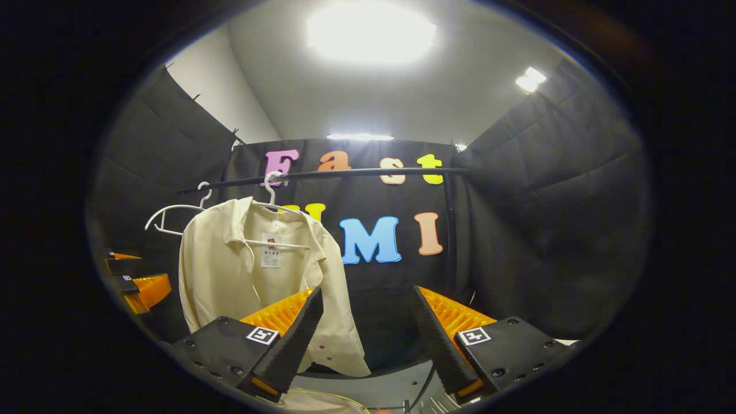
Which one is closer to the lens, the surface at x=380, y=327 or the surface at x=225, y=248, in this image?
the surface at x=225, y=248
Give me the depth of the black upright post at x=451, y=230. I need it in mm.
approx. 1068 millimeters
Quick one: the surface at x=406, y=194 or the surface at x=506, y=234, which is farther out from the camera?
the surface at x=406, y=194
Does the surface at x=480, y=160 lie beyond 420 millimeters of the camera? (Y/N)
Y
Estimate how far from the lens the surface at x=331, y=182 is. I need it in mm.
approx. 1146 millimeters
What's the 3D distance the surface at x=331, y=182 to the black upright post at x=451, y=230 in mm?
approx. 832 millimeters
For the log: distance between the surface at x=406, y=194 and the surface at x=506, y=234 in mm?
approx. 668 millimeters
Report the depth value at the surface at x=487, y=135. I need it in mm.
approx. 850 millimeters
